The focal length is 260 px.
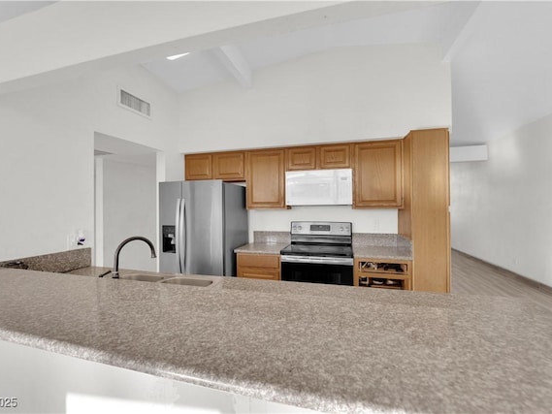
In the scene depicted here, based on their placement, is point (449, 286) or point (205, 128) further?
point (205, 128)

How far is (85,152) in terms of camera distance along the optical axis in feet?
7.35

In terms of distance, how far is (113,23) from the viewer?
1.27 m

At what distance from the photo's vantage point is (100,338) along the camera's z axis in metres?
0.61

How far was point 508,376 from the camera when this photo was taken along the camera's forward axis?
0.45 metres

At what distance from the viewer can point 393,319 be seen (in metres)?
0.72

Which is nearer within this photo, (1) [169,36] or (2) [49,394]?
(2) [49,394]

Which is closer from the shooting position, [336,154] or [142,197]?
[336,154]

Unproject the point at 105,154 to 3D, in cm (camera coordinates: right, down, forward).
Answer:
(-223, -68, 338)

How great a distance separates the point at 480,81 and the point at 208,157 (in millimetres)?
3928

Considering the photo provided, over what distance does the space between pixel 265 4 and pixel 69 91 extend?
6.36 feet

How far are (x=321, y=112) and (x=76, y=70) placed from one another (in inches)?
98.4

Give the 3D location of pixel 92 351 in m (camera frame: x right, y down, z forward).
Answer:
(-0.40, 0.32, 0.57)

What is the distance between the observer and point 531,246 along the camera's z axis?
175 inches

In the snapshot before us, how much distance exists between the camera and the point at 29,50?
141cm

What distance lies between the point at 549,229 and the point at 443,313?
4923 millimetres

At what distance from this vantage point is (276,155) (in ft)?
11.1

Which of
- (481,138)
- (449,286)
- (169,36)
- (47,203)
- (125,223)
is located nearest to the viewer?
(169,36)

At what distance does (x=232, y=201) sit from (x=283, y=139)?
40.2 inches

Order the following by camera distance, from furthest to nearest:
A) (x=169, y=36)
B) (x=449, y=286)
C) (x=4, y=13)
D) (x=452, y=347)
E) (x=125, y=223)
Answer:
(x=125, y=223) → (x=449, y=286) → (x=4, y=13) → (x=169, y=36) → (x=452, y=347)

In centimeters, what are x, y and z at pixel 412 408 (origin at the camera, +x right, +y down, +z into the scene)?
(20, 30, 39)

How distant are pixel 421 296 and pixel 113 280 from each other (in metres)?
1.33

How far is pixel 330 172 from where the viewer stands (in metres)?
3.11
